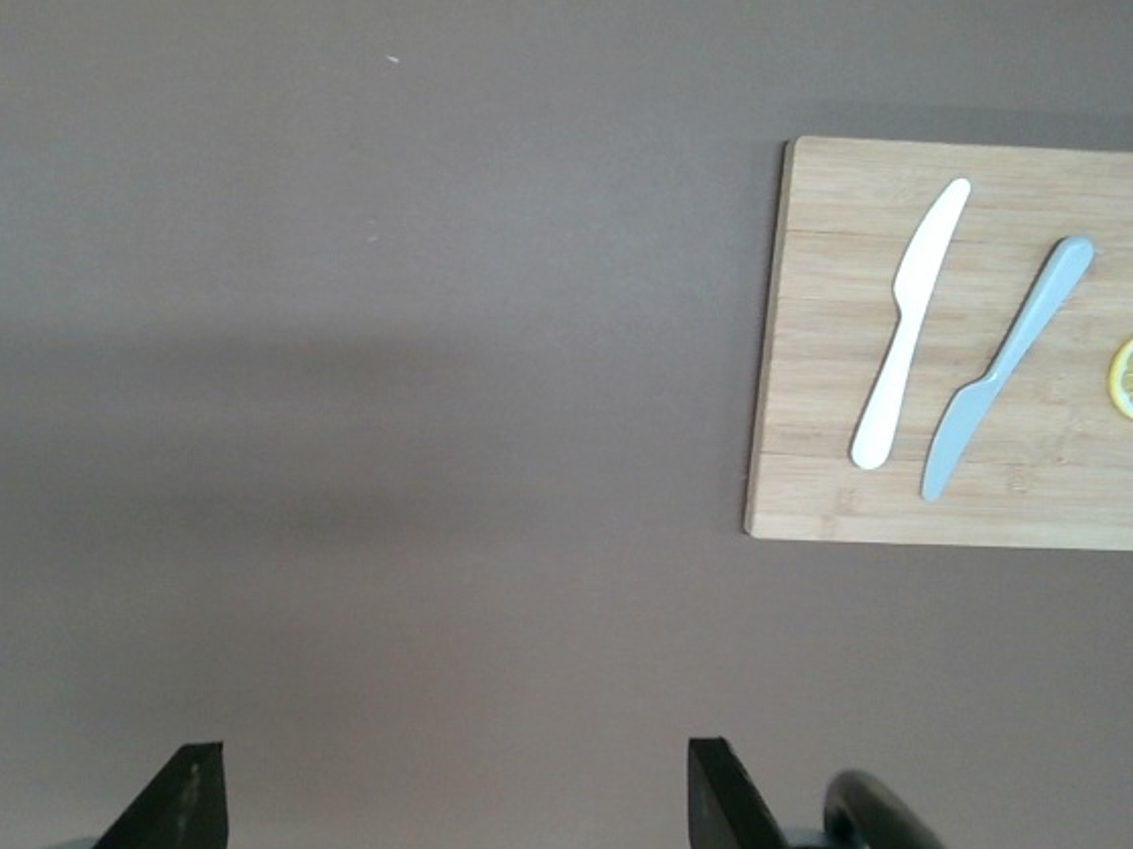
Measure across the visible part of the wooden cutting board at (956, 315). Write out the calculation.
Physical size ~ 23.9 cm
Opposite edges: (949, 542), (963, 146)
Size in the image = sqrt((963 - 949)**2 + (542 - 146)**2) = 396 px
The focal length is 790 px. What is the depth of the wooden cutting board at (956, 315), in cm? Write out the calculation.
Depth = focal length * physical size / size in the image = 790 * 23.9 / 396 = 47.7 cm
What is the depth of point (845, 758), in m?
0.541
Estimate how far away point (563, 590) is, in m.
0.509
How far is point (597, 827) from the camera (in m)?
0.546
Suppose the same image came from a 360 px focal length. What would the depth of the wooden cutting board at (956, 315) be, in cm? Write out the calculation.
Depth = focal length * physical size / size in the image = 360 * 23.9 / 396 = 21.7 cm
